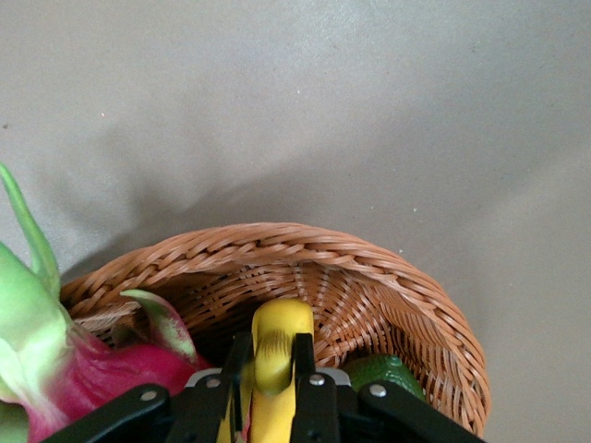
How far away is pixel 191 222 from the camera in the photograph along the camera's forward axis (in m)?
0.225

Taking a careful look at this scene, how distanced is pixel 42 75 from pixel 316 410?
0.220 meters

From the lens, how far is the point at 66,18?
189 mm

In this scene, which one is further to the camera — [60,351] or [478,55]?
[478,55]

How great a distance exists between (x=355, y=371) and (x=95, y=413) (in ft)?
0.488

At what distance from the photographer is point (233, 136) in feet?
0.699

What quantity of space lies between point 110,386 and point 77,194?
4.74 inches

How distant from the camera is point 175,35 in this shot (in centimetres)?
19.6

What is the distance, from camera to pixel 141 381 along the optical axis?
0.157 metres

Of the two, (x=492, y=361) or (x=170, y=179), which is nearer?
(x=170, y=179)

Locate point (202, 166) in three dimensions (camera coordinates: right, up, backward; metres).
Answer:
(-0.058, 0.034, -0.216)

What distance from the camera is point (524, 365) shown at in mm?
280

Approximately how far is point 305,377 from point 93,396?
91 mm

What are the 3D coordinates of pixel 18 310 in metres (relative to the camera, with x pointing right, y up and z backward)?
(-0.094, -0.030, -0.119)

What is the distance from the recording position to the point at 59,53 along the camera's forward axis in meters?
0.193

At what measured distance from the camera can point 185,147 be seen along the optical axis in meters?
0.212

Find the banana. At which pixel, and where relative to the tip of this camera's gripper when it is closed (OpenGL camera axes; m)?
(274, 362), offset (0.001, 0.002, 0.016)

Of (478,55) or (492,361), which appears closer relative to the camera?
(478,55)
